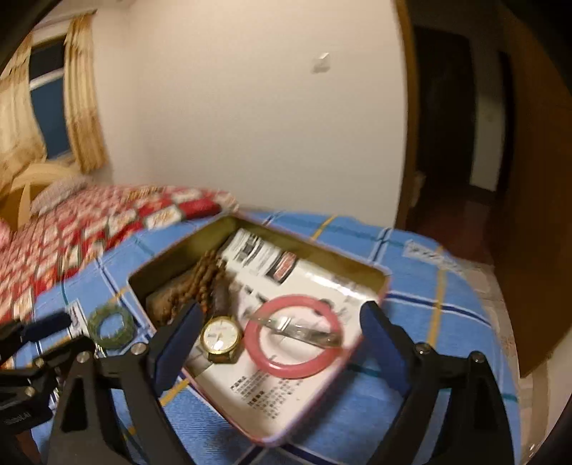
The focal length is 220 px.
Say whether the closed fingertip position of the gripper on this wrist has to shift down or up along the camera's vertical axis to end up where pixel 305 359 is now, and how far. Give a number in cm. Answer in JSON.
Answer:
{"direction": "down", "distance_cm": 4.9}

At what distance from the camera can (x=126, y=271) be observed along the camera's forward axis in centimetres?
24.4

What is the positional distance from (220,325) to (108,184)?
7.661ft

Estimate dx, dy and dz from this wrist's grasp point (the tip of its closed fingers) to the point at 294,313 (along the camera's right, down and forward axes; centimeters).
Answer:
(1.2, 2.3, 5.3)

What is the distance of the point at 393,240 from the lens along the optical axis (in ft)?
0.771

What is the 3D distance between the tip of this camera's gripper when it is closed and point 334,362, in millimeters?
63

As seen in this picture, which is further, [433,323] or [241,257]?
[241,257]

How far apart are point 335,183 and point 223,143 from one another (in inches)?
31.40

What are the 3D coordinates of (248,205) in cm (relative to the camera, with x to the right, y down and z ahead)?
(-22.3, -28.2, 156.7)

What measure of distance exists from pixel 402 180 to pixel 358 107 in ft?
1.444

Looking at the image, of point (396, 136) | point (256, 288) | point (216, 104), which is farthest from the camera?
point (216, 104)

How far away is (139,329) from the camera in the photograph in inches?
6.98

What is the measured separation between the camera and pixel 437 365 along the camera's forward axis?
5.6 cm

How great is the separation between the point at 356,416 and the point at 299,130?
123.9 centimetres

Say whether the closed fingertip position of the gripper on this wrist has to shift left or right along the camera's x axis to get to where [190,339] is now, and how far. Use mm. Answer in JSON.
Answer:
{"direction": "left", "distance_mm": 41}

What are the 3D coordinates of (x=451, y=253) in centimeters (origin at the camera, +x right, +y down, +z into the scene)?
(110.2, 6.0, 108.3)

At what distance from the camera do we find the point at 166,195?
21.23 inches

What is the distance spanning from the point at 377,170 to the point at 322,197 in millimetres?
373

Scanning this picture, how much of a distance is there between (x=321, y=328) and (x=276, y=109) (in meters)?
1.226

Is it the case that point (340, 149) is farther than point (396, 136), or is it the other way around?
point (340, 149)

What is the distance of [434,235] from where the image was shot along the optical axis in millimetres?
1270

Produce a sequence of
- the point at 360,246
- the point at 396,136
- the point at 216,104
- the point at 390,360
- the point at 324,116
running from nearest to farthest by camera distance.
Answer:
1. the point at 390,360
2. the point at 360,246
3. the point at 396,136
4. the point at 324,116
5. the point at 216,104

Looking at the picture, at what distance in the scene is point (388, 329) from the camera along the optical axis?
0.262ft

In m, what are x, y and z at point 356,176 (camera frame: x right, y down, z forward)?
(0.417, -0.369, 1.099)

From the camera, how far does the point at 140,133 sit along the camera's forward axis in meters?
1.678

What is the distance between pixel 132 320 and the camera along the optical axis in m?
0.180

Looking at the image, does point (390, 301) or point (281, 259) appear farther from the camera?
point (281, 259)
